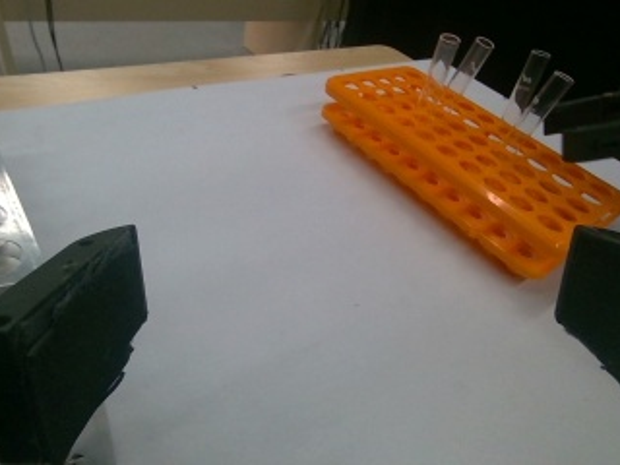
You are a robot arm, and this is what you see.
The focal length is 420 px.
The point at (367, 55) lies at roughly 64.3 cm from the camera.
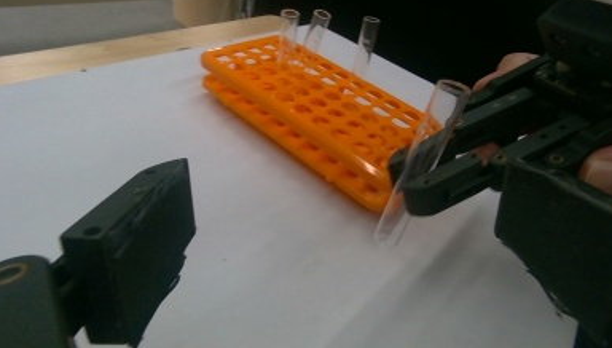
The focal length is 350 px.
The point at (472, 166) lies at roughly 16.3 cm from the camera.
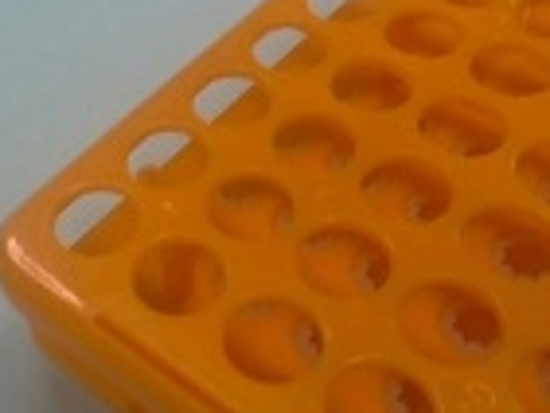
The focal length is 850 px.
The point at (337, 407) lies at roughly 15.0 cm from the camera.
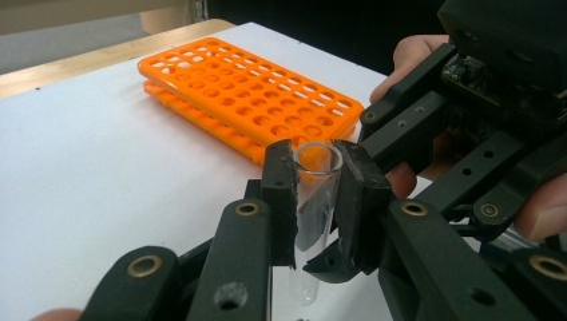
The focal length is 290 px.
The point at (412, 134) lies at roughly 12.6 cm from the camera.
